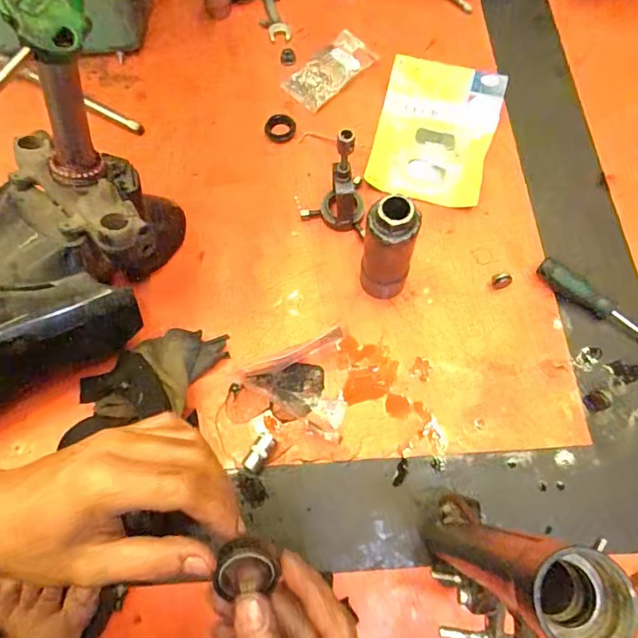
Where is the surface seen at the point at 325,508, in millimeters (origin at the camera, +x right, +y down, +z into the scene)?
(7, 192, 492)

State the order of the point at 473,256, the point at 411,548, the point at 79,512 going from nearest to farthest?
the point at 79,512
the point at 411,548
the point at 473,256

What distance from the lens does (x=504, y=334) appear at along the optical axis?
54.7cm

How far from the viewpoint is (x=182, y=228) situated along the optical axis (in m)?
0.637

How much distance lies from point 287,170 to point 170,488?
1.582ft

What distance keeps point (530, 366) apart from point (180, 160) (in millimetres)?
518

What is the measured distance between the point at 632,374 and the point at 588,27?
524mm

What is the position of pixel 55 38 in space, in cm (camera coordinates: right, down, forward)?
(-17.7, -18.9, 32.5)

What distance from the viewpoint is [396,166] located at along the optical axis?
635 mm

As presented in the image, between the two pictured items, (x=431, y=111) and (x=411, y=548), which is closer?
(x=411, y=548)

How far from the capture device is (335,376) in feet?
1.776

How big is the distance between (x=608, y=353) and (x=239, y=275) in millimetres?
434

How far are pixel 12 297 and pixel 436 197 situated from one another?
489 millimetres

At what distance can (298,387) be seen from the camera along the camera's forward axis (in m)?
0.543

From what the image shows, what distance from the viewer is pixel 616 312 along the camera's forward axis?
0.541 metres

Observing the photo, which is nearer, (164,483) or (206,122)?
(164,483)

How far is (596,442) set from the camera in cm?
50.8

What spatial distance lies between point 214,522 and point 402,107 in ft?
1.926

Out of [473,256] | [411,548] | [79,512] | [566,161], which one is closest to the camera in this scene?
[79,512]

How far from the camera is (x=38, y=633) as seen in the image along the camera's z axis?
437mm

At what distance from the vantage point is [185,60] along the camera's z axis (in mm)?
723

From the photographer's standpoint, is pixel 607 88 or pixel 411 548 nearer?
pixel 411 548

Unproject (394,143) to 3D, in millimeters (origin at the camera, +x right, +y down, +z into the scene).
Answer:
(101, -235, 644)
